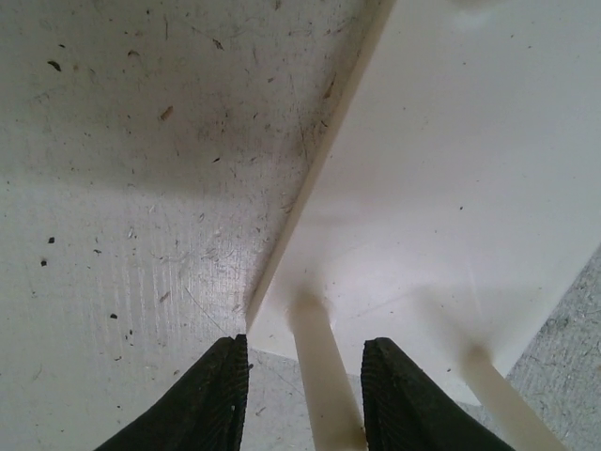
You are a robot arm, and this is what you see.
What is the depth value of the surface at [18, 193], in m? Answer: 0.124 m
How far off is the surface at [501, 27] from whoever took this picture, in m? Answer: 0.123 m
The surface at [459, 349] from the surface at [454, 358], distance, in m? Answer: 0.005 m
farther from camera: the surface at [45, 223] than the surface at [454, 358]? Answer: No
How far does the camera sit from the surface at [562, 172], in m? Answer: 0.147 m
How far is the surface at [459, 349] from me, looking through this camera, in m? Answer: 0.170 m
Is the surface at [101, 49] less than 0.06 m from the camera? Answer: No
